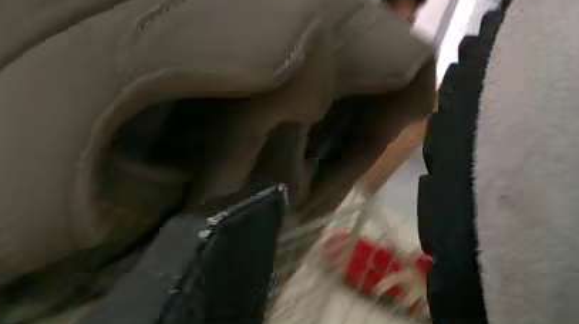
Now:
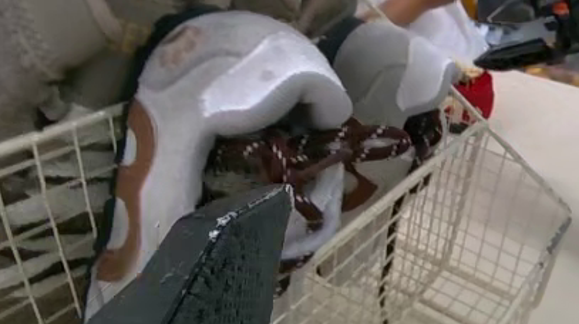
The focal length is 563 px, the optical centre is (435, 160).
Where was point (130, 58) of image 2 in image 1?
hidden
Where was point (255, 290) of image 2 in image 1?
on the gripper
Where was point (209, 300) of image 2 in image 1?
on the gripper
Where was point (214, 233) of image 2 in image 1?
on the gripper
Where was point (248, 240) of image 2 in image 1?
on the gripper
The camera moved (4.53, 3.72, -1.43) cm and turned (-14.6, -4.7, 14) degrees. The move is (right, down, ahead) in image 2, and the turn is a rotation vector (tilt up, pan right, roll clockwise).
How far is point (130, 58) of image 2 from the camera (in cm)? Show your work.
Same point in image 1: hidden, so can't triangulate
Depth by eye ≈ 18.7 cm
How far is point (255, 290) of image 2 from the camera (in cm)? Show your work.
Same point in image 1: it moves with the camera, so can't triangulate
Depth by eye ≈ 8.3 cm
